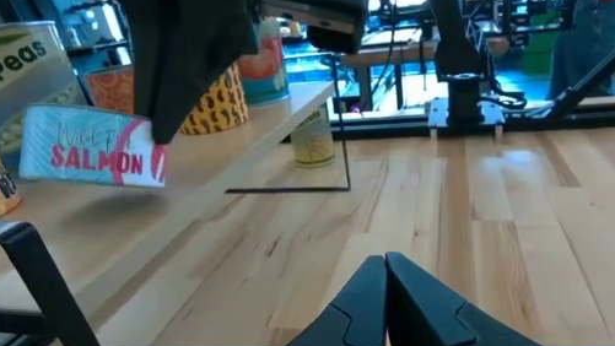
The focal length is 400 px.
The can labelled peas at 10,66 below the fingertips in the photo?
No.
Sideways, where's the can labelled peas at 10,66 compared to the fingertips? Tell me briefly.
Roughly 22.0 centimeters left.
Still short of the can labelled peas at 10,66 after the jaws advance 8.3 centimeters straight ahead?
Yes.
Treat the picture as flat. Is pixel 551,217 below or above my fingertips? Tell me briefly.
Pixel 551,217 appears above the fingertips in the picture.
